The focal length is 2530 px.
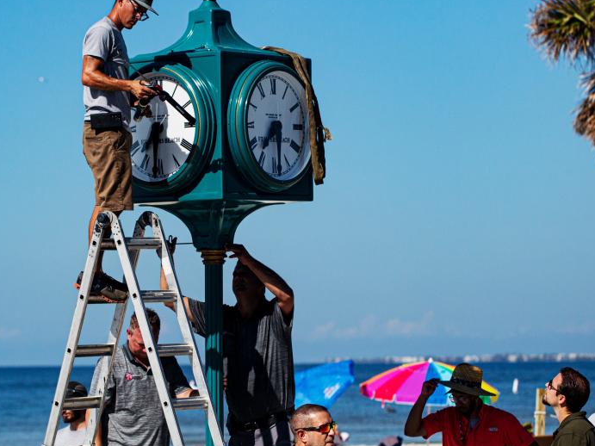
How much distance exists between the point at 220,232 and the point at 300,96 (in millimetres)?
1047

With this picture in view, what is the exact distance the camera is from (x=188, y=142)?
14.1 metres

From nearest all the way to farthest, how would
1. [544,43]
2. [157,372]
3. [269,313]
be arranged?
[157,372] → [269,313] → [544,43]

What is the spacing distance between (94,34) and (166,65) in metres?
1.08

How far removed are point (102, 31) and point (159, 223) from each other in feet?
3.54

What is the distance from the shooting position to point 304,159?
15.0 meters

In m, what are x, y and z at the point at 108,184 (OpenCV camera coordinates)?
(-1.01, -0.21, 13.52)

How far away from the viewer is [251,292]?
49.3 feet

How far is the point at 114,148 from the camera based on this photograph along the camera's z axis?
13.5 metres

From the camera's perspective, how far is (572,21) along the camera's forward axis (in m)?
40.5

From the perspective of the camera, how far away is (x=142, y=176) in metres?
14.5

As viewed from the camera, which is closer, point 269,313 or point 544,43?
point 269,313

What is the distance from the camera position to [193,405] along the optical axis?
13067mm

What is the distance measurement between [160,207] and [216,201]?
0.80 meters

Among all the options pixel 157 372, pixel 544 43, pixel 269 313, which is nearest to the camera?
pixel 157 372

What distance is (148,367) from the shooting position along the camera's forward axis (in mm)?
15188

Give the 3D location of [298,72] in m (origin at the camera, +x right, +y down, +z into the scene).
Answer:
(0.01, -0.89, 15.01)

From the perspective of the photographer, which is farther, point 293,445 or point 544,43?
point 544,43

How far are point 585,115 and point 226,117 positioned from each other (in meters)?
28.4

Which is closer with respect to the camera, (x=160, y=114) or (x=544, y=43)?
(x=160, y=114)

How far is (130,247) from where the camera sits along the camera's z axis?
13.3 m

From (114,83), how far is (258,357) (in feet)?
7.56

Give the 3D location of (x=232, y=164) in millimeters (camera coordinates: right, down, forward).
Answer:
(-363, -331, 14184)
